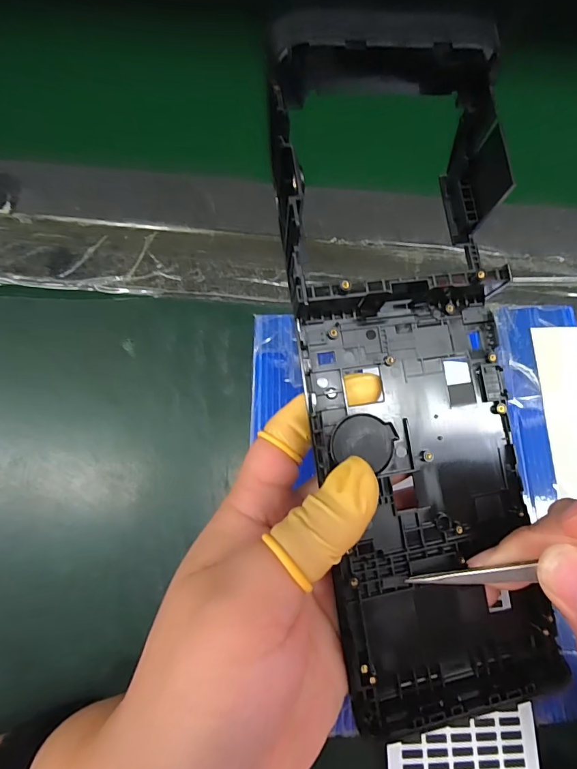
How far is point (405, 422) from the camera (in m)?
0.120
